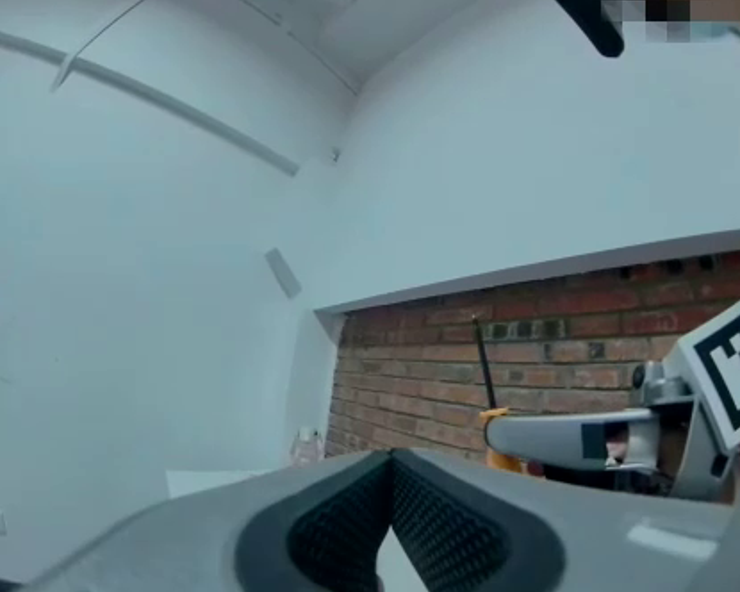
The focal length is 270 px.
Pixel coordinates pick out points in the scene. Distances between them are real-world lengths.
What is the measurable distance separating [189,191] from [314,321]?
77.6 cm

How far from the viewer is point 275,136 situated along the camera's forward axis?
4.155 ft

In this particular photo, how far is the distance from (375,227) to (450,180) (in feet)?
1.060

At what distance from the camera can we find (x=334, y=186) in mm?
1439

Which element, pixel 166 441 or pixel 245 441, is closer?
pixel 166 441

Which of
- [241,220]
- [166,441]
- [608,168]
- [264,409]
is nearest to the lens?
[608,168]

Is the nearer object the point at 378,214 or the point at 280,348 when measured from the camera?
the point at 378,214

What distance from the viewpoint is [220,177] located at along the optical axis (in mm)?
1105

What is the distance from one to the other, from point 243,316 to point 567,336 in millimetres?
1142

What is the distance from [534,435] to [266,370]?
1143 mm

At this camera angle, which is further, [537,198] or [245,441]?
[245,441]

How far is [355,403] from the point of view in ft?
3.272

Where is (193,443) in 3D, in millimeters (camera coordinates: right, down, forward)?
(-682, 540, 842)

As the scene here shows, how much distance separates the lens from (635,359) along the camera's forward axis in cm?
40.4

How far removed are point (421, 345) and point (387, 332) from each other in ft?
0.573

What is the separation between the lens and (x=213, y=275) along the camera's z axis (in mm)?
1032

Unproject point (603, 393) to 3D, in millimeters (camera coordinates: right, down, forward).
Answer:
(498, 199, 432)

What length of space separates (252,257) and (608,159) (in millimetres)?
1271

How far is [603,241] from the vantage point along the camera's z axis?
41.3 centimetres

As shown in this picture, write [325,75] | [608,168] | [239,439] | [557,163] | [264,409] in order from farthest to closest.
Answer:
[325,75] → [264,409] → [239,439] → [557,163] → [608,168]

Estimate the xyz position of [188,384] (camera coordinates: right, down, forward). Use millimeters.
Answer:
(-691, 317, 886)

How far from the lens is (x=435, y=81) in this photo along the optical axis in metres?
1.073

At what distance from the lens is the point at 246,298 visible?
1.110m
